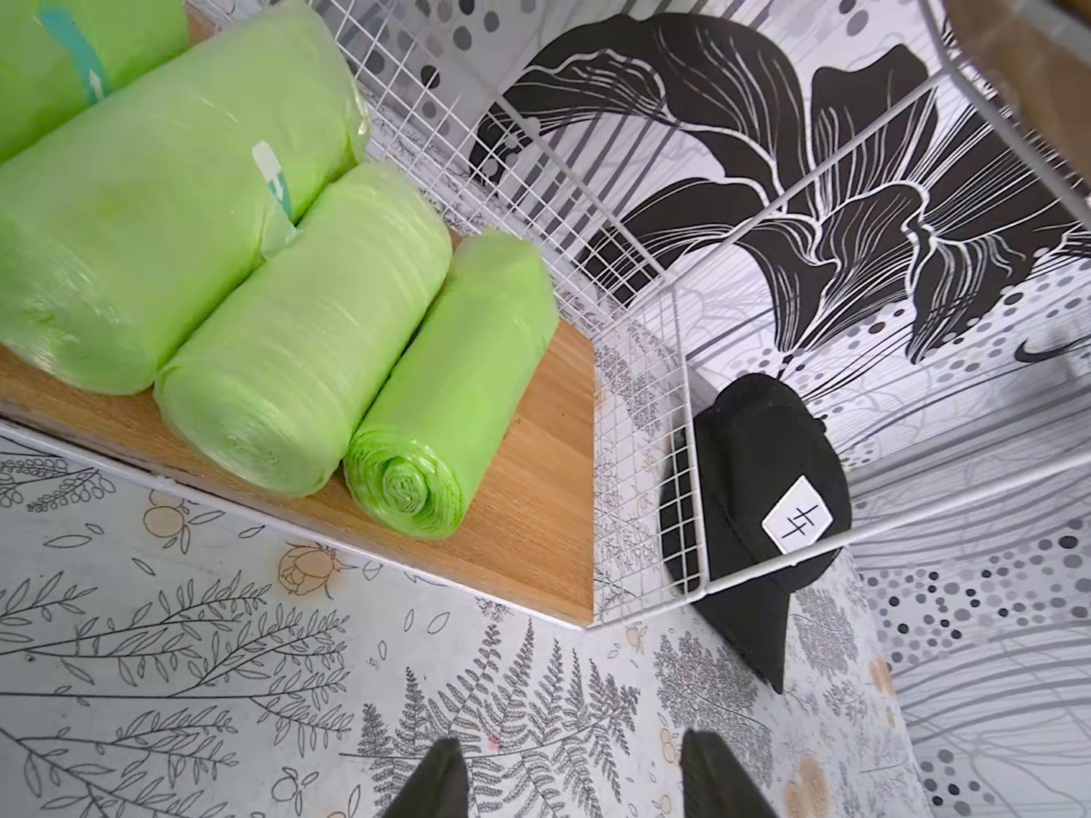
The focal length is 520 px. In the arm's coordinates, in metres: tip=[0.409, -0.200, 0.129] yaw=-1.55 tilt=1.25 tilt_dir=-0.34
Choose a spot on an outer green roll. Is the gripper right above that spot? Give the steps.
Outer green roll: at (431, 432)
Spot straight below the gripper: (301, 798)
Offset right in the image ≈ -0.010 m, after correcting for the viewing angle (in raw pixels, the point is right of the landing spot)
Offset up in the image ≈ 0.096 m
Image right, in the arm's axes = (cos(yaw), sin(yaw)) = (cos(-1.55), sin(-1.55)) = (0.021, -1.000)
Image up, in the arm's axes = (-sin(yaw), cos(yaw)) = (1.000, 0.021)
Move = offset right × image right + offset up × image up = -0.010 × (0.021, -1.000) + 0.096 × (1.000, 0.021) = (0.096, 0.012) m
Goal = tip + move = (0.409, -0.200) + (0.096, 0.012) = (0.505, -0.188) m
Distance to move = √(0.096² + 0.012²) = 0.097 m
Lined up (within 0.02 m)? 0.097 ≥ 0.02, so no
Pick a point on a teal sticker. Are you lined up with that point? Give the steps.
Teal sticker: at (63, 33)
Spot straight below the gripper: (301, 798)
Offset right in the image ≈ -0.135 m
Offset up in the image ≈ 0.156 m
Image right, in the arm's axes = (cos(yaw), sin(yaw)) = (cos(-1.55), sin(-1.55)) = (0.021, -1.000)
Image up, in the arm's axes = (-sin(yaw), cos(yaw)) = (1.000, 0.021)
Move = offset right × image right + offset up × image up = -0.135 × (0.021, -1.000) + 0.156 × (1.000, 0.021) = (0.153, 0.138) m
Goal = tip + move = (0.409, -0.200) + (0.153, 0.138) = (0.562, -0.062) m
Distance to move = √(0.153² + 0.138²) = 0.206 m
Lined up (within 0.02 m)? 0.206 ≥ 0.02, so no
